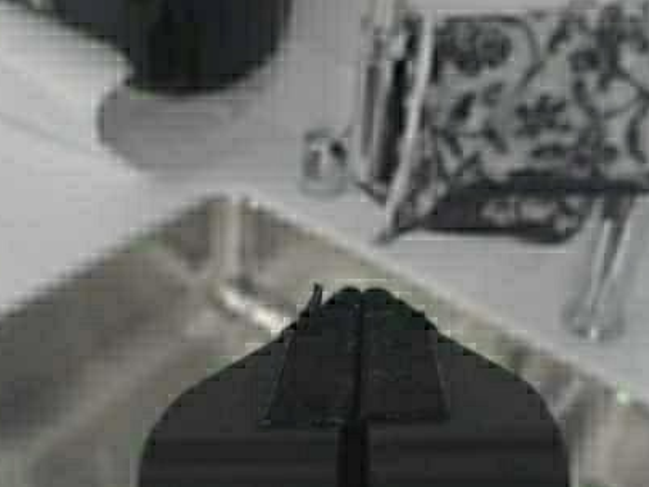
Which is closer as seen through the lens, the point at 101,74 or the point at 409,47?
the point at 409,47

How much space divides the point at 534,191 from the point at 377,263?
20.6 cm

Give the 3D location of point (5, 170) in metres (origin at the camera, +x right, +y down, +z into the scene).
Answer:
(-0.278, -0.064, 0.925)

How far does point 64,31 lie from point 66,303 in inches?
9.46

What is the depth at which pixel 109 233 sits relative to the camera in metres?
0.87

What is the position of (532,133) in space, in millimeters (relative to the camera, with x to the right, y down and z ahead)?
(133, -70, 654)

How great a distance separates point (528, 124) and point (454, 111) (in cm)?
5.3

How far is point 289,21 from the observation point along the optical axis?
0.93 meters

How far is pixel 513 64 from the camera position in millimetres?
622

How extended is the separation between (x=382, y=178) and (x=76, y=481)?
0.36 meters

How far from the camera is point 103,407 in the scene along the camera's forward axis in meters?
0.88

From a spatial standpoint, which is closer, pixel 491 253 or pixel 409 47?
pixel 409 47

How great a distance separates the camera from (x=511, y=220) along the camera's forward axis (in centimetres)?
69.8

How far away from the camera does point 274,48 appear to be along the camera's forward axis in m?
0.92

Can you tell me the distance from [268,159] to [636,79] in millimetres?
420

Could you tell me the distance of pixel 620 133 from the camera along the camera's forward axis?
2.060 ft

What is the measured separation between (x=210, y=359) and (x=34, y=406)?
165 millimetres

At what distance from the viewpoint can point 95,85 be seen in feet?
2.83

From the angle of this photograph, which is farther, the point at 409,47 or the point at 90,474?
the point at 90,474

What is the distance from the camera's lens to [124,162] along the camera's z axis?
912 millimetres

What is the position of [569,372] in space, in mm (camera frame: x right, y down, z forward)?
(183, 97, 761)
